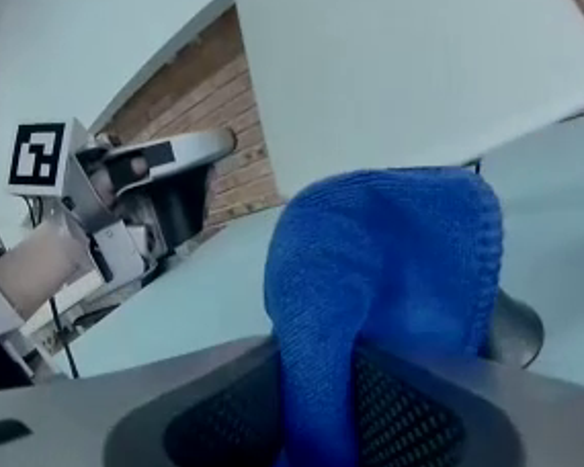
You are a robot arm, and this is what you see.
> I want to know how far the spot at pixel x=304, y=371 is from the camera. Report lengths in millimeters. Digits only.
102
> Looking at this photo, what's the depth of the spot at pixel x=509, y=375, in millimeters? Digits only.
68
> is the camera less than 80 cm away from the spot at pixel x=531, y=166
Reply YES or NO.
YES.
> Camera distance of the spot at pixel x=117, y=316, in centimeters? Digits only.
83.1
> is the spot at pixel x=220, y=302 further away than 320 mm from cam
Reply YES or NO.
YES.
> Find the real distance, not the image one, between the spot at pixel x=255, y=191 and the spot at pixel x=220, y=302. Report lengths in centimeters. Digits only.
63.4
